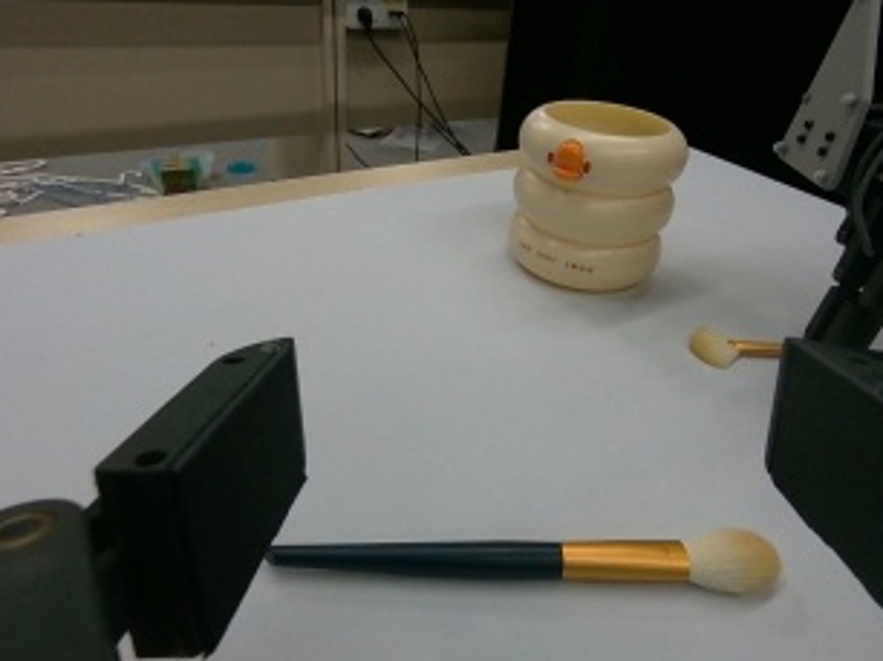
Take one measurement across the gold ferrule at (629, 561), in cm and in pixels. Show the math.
Actual span ≈ 4.5 cm
Opposite edges: (564, 561), (688, 561)
Apparent span = 688 - 564 = 124 px
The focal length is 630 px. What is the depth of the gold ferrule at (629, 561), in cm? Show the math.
Depth = focal length * actual span / apparent span = 630 * 4.5 / 124 = 22.9 cm
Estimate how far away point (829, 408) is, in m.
0.089
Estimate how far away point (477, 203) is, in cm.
51.4
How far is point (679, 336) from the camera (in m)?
0.371
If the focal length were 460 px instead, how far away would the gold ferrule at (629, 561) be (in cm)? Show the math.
Depth = focal length * actual span / apparent span = 460 * 4.5 / 124 = 16.7 cm
